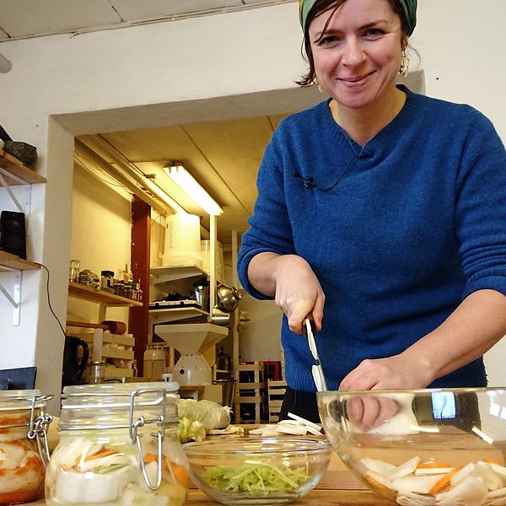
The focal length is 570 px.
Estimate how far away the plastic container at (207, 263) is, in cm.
564.5
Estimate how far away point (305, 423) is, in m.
0.967
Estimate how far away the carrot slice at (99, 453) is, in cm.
43.1
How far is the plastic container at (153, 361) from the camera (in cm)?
418.4
